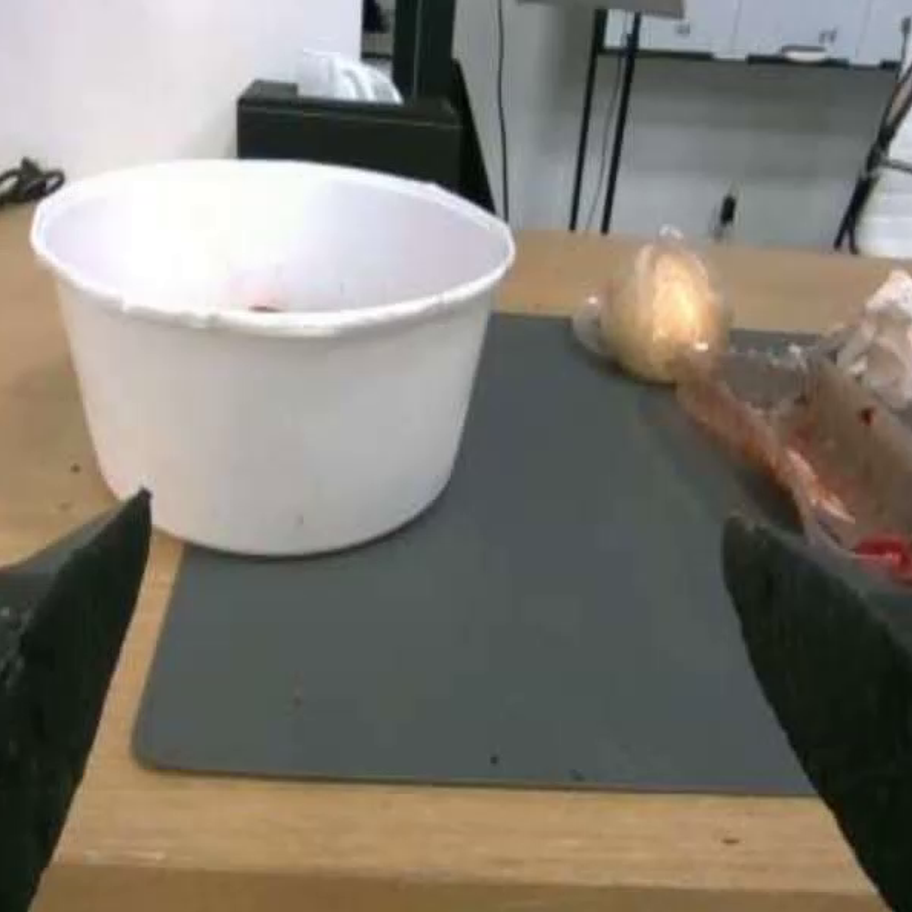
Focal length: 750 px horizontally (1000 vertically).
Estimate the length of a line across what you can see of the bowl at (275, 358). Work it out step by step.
Real size ≈ 18.1 cm
Edge pixels: (71, 351), (477, 365)
Apparent size = √((477 − 71)² + (365 − 351)²) = 406 px
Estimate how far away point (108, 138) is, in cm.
79.3
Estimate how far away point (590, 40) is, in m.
2.692
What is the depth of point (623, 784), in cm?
26.6
